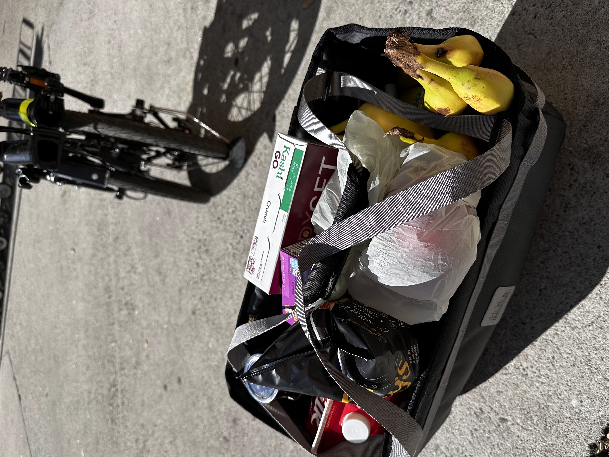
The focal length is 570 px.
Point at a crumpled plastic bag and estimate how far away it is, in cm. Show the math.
Location: (413, 245)
Edge pixels: (360, 111), (427, 321)
Apparent size = sqrt((427 - 360)^2 + (321 - 111)^2) = 220 px
True size ≈ 25.0 cm
Depth = focal length * true size / apparent size = 570 * 25.0 / 220 = 64.8 cm
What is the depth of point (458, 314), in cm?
67.6
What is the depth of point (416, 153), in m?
0.647
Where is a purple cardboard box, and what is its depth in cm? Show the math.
Location: (290, 277)
Edge pixels: (288, 323), (292, 244)
Apparent size = sqrt((292 - 288)^2 + (323 - 244)^2) = 79 px
True size ≈ 10.5 cm
Depth = focal length * true size / apparent size = 570 * 10.5 / 79 = 75.8 cm
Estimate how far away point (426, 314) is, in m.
0.672
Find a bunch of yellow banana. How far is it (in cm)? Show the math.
Location: (451, 74)
Edge pixels: (386, 42), (510, 102)
Apparent size = sqrt((510 - 386)^2 + (102 - 42)^2) = 138 px
True size ≈ 15.1 cm
Depth = focal length * true size / apparent size = 570 * 15.1 / 138 = 62.4 cm
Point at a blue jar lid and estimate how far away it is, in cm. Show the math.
Location: (256, 389)
Edge pixels: (248, 358), (266, 402)
Apparent size = sqrt((266 - 248)^2 + (402 - 358)^2) = 48 px
True size ≈ 6.3 cm
Depth = focal length * true size / apparent size = 570 * 6.3 / 48 = 74.8 cm
